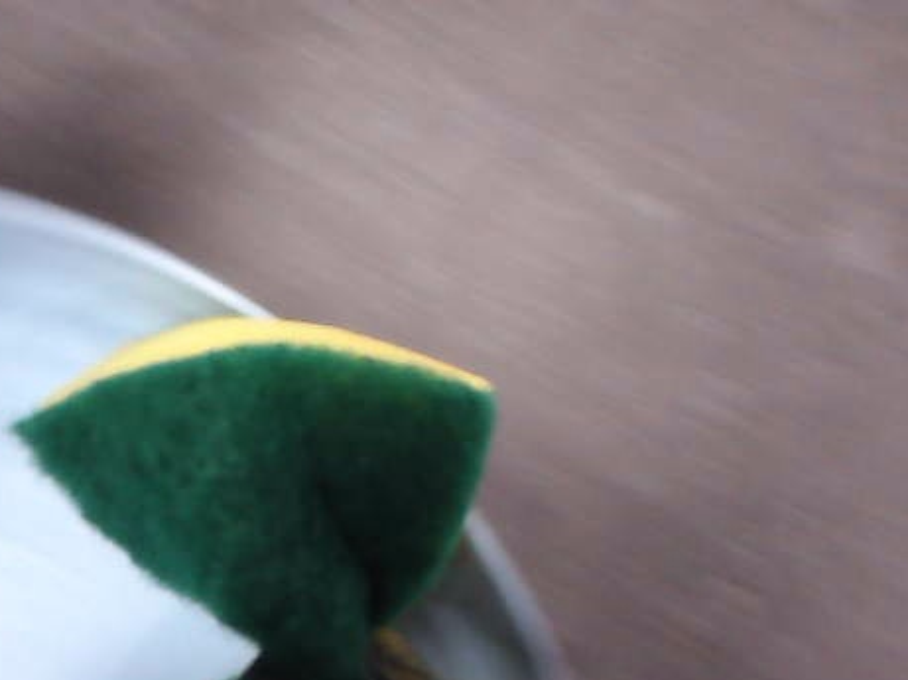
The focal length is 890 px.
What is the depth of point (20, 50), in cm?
29.2
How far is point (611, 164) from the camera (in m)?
0.31
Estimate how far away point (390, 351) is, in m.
0.12
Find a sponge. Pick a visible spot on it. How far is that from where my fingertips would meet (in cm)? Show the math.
Where the fingertips would meet: pixel (331, 641), depth ≈ 13.4 cm
Sponge: pixel (284, 468), depth ≈ 10.9 cm
Ahead = object depth - fingertip depth = 10.9 - 13.4 = -2.5 cm
Right of the fingertips ≈ -0.6 cm
Down from the fingertips ≈ -2.6 cm
Total distance = sqrt(ahead^2 + right^2 + down^2) = sqrt((-2.5)^2 + (-0.6)^2 + (-2.6)^2) = 3.7 cm
